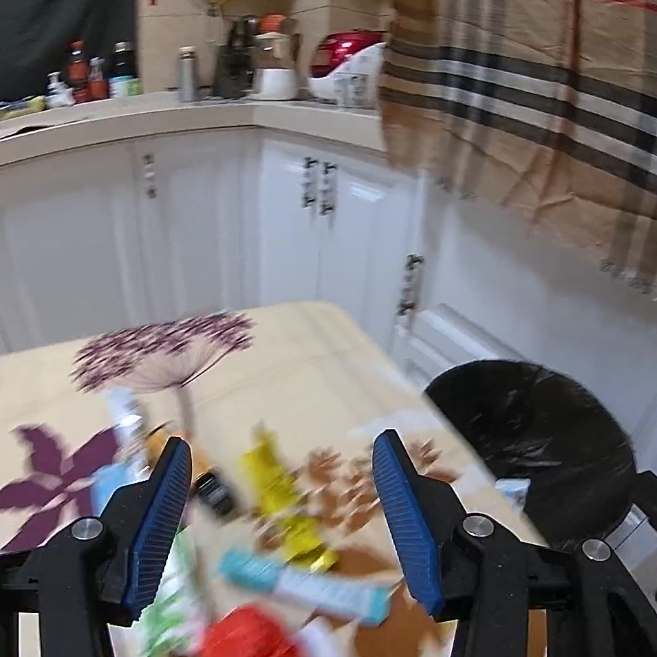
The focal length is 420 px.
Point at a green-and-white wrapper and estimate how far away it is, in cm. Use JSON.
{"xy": [165, 616], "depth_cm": 15.8}
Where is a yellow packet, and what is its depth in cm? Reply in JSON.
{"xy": [275, 485], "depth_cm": 22.9}
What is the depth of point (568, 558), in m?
0.063
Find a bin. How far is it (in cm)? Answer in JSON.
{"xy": [537, 437], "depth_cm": 47.4}
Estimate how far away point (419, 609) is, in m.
0.180
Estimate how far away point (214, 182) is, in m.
1.068
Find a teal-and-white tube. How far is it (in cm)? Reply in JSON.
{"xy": [303, 576], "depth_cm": 19.1}
